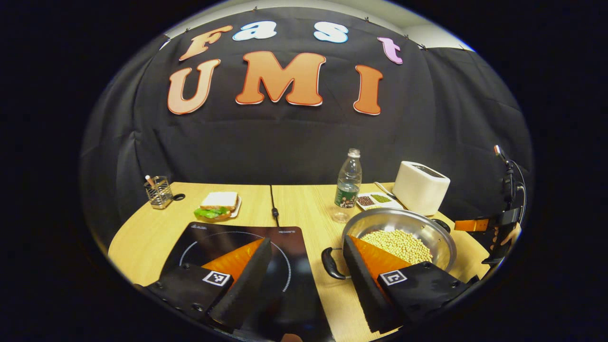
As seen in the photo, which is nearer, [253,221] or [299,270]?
[299,270]

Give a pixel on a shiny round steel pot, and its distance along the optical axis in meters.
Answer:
[403,235], 0.290 meters

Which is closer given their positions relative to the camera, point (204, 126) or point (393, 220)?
point (393, 220)

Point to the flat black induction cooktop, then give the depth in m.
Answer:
(285, 266), 0.220 m

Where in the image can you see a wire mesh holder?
(158, 191)

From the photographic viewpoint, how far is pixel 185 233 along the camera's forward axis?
24.5 centimetres

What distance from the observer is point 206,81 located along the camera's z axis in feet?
1.583

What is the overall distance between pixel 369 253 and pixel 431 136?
1.003m

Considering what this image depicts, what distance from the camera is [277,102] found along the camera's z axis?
55.9 cm

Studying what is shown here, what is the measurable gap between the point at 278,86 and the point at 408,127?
705 mm

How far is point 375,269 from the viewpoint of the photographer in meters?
0.078

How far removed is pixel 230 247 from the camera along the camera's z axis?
24.4 centimetres

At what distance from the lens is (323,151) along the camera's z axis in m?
0.665

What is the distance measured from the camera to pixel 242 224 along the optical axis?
1.282 feet

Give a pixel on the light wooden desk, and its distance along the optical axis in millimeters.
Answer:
(304,204), 482 millimeters

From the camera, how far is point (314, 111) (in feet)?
1.966

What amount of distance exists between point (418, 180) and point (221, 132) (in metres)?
0.774

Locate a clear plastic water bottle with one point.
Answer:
[347, 185]

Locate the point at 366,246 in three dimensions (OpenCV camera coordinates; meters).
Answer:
(0.057, 0.076, 0.115)

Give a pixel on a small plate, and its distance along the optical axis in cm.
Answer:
[237,207], 46.2 cm

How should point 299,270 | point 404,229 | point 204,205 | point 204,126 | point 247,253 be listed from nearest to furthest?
point 247,253
point 299,270
point 404,229
point 204,205
point 204,126

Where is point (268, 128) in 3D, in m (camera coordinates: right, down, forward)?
(-0.147, -0.212, 0.594)

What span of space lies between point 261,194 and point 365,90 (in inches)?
28.44
